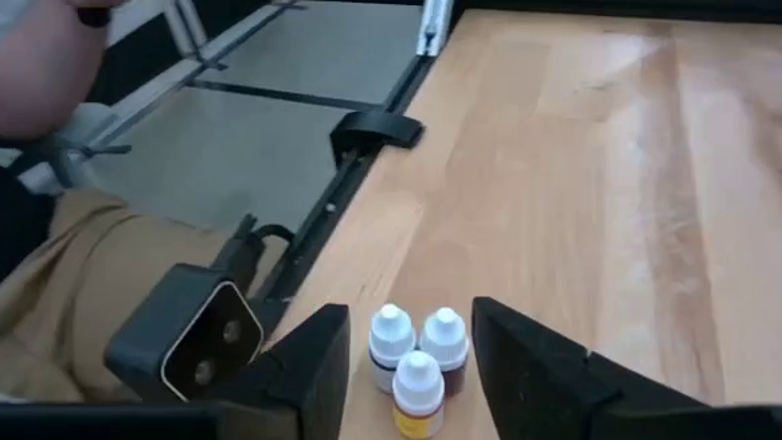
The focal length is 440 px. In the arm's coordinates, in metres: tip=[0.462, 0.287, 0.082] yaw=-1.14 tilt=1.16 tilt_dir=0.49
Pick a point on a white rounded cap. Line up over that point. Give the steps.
White rounded cap: at (393, 335)
Going straight down, the gripper lands at: (420, 394)
Gap right in the picture ≈ -0.008 m
Gap up in the picture ≈ 0.019 m
Picture right, in the arm's axes = (cos(yaw), sin(yaw)) = (cos(-1.14), sin(-1.14)) = (0.418, -0.909)
Picture up, in the arm's axes = (-sin(yaw), cos(yaw)) = (0.909, 0.418)
Move = gap right · picture right + gap up · picture up = -0.008 · (0.418, -0.909) + 0.019 · (0.909, 0.418) = (0.014, 0.015) m
Target = tip + move = (0.462, 0.287) + (0.014, 0.015) = (0.476, 0.302) m
Length of the move = √(0.014² + 0.015²) = 0.021 m
Lined up to begin with (within 0.02 m)? 0.021 ≥ 0.02, so no
